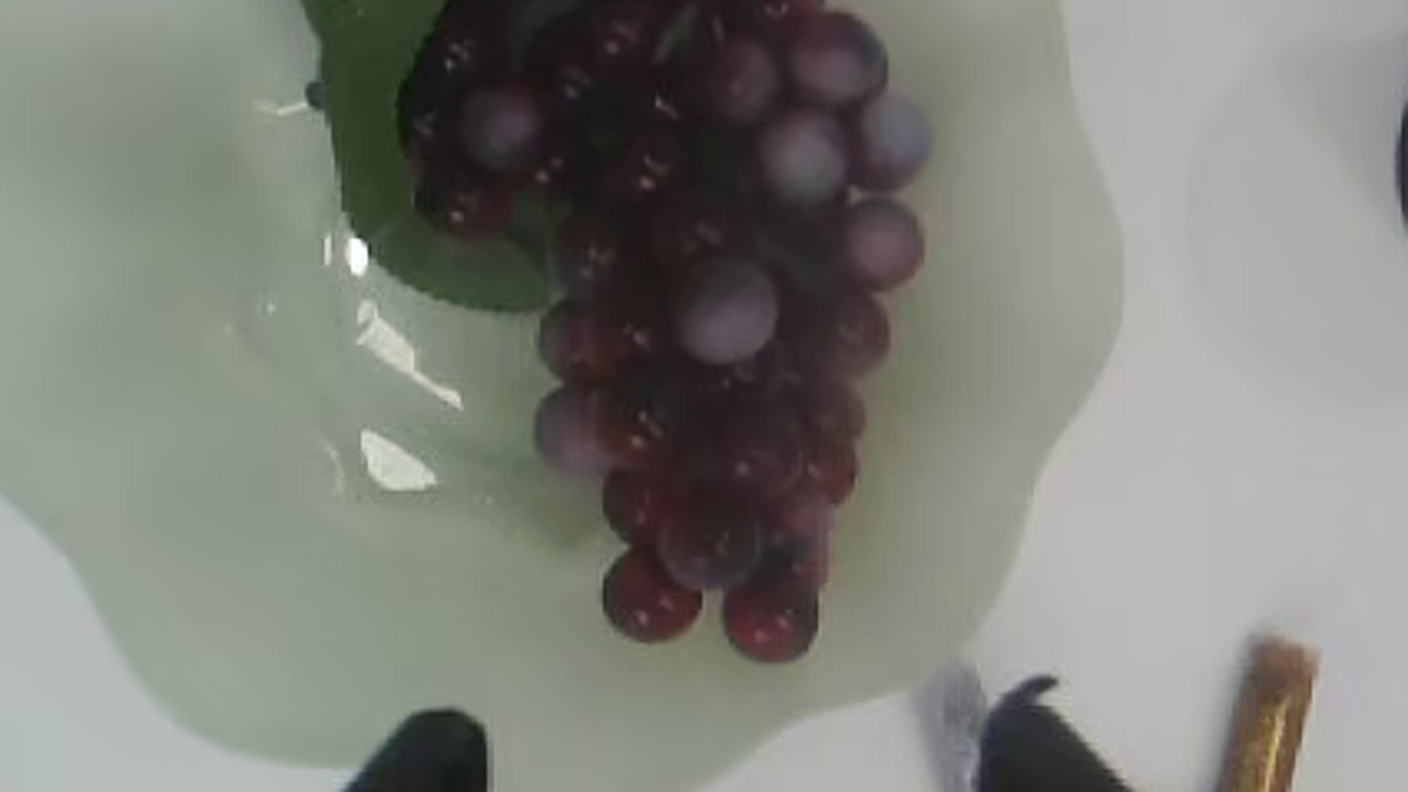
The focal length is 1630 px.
Comparing the plate with the grape at (727, 299), the nearer to the camera is the grape.
The true width of the grape at (727, 299) is 1.7 centimeters.
The grape at (727, 299) and the plate at (273, 449) sit about 11.5 centimeters from each other.
